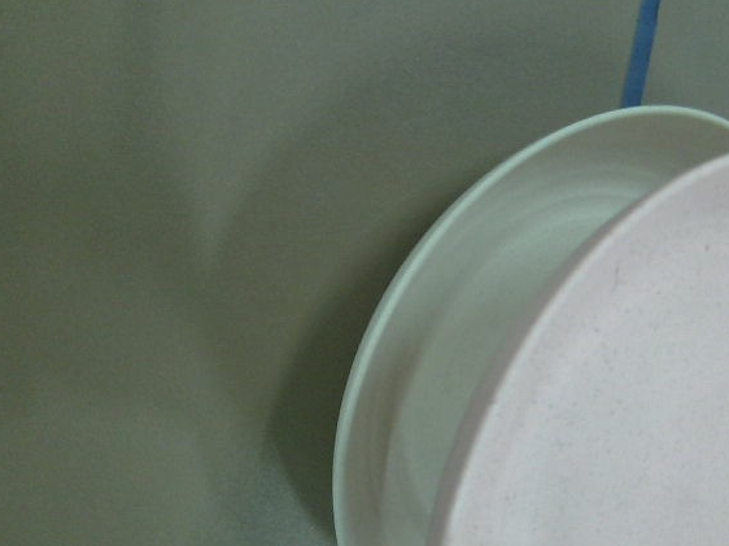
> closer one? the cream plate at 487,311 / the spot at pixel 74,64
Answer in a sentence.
It's the spot at pixel 74,64.
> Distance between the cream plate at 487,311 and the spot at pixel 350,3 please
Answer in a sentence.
I'd say 10.5 centimetres.
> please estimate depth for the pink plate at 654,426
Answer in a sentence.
It's roughly 17.9 centimetres from the lens.
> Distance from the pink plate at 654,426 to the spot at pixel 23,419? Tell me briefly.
About 18.2 centimetres.
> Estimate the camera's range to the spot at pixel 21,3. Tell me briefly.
14.9 centimetres, roughly.
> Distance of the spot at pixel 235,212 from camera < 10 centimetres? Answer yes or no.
no
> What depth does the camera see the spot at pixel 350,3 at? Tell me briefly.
17.8 centimetres from the camera.
